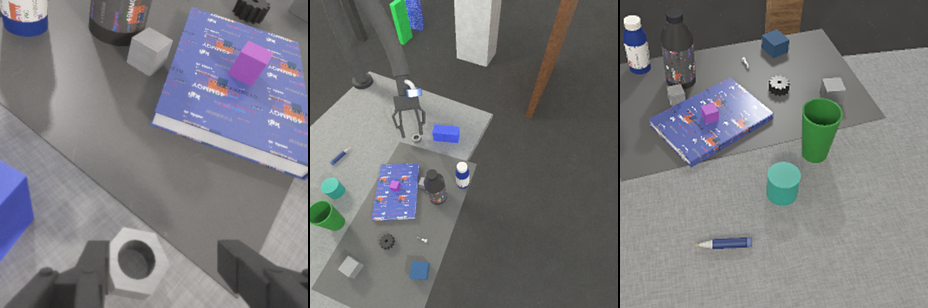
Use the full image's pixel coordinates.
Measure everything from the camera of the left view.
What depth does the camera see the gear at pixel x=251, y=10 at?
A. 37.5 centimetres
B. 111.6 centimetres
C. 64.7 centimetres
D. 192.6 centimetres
A.
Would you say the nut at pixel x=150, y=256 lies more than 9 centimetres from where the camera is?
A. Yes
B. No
A.
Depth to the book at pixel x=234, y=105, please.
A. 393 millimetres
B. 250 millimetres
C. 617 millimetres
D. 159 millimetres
B.
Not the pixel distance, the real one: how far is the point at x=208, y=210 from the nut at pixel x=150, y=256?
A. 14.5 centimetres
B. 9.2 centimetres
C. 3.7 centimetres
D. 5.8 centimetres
D.
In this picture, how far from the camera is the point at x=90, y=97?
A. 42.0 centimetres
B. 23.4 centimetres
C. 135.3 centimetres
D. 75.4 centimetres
B.
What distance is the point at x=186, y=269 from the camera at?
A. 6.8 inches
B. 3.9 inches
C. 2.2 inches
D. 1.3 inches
A.
